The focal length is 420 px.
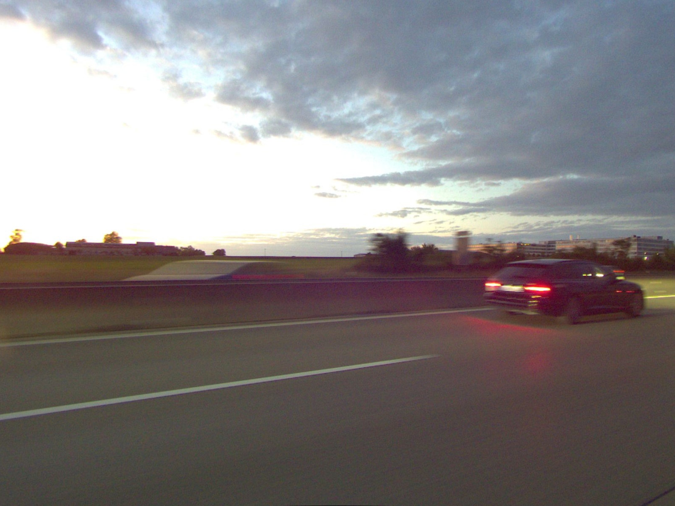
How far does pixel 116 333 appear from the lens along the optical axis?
7649 millimetres

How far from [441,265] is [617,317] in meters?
34.8

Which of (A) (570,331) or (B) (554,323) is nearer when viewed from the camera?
(A) (570,331)

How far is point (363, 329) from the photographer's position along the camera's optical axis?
8307 millimetres

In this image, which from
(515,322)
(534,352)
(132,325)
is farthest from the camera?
(515,322)

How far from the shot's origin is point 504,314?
26.8ft

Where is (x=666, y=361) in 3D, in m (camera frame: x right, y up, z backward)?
(4.91, -1.56, -6.17)

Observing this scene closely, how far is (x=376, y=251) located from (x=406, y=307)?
1170 inches

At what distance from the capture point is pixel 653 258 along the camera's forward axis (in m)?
70.1

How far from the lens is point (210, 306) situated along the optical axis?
28.8 ft

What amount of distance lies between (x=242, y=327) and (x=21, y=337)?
12.1 feet

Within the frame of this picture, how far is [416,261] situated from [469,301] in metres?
35.3

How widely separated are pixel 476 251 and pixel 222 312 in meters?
43.9

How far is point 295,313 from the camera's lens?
9686 millimetres

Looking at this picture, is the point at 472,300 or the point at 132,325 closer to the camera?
the point at 132,325

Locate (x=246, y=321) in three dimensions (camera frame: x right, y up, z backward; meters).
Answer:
(-1.96, -1.42, -8.92)

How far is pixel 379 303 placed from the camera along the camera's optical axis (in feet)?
36.1

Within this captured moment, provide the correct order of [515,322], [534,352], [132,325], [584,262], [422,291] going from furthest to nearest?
[584,262] → [422,291] → [515,322] → [132,325] → [534,352]

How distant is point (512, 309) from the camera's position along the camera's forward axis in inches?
333

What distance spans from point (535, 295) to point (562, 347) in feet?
6.90

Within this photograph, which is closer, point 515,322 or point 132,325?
point 132,325

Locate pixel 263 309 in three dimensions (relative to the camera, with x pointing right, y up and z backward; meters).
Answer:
(-1.68, -1.22, -9.36)

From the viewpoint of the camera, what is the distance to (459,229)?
43.4 m
